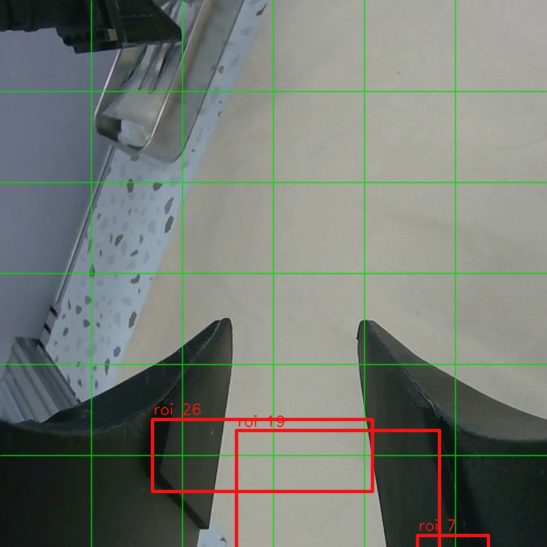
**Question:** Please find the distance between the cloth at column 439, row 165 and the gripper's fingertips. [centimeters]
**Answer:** 21.0

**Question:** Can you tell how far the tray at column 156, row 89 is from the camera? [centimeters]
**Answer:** 50.0

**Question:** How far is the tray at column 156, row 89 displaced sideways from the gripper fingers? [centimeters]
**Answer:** 15.6 to the left

